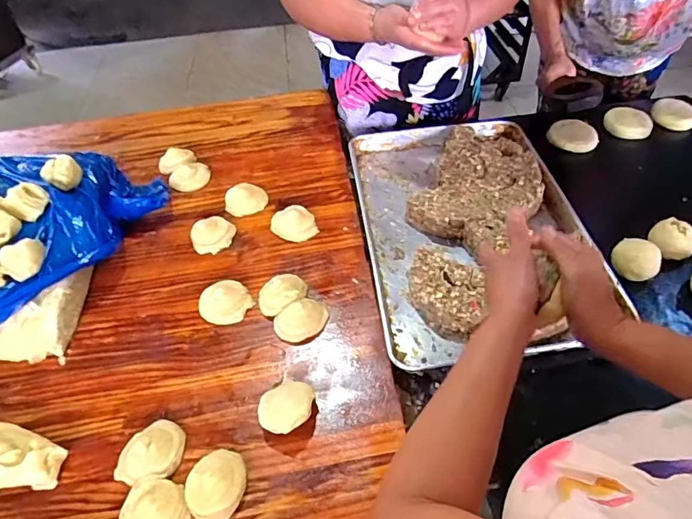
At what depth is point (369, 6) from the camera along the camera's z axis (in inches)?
35.92

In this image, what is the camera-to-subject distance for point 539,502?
0.28 m

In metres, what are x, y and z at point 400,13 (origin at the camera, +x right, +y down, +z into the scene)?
(0.097, -0.434, 0.819)

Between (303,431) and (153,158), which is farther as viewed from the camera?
(153,158)

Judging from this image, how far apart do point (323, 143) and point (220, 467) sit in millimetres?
736

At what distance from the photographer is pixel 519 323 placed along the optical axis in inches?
17.32

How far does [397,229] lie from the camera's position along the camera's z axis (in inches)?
37.82

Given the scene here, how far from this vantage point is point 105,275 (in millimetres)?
898

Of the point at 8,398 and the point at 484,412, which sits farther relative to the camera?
the point at 8,398

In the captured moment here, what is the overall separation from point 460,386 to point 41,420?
63.5 centimetres

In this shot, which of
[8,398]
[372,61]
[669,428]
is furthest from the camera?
[372,61]

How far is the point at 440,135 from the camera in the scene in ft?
3.63

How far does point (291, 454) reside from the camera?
0.65m

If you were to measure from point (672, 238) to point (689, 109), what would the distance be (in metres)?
0.57

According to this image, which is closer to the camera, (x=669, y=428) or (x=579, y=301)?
(x=669, y=428)

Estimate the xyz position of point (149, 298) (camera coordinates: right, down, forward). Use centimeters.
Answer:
(-34.2, 6.8, 85.1)

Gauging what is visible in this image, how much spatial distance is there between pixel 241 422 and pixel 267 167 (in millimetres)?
569

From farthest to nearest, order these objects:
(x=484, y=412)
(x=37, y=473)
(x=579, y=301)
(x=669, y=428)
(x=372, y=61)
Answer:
(x=372, y=61) → (x=37, y=473) → (x=579, y=301) → (x=484, y=412) → (x=669, y=428)

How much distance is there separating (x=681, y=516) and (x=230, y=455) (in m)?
0.56

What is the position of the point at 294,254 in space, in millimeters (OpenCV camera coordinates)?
(-93, -11, 887)

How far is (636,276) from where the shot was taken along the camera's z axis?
81.8 centimetres

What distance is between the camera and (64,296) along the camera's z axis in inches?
31.64

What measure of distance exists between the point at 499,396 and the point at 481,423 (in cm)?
3.2
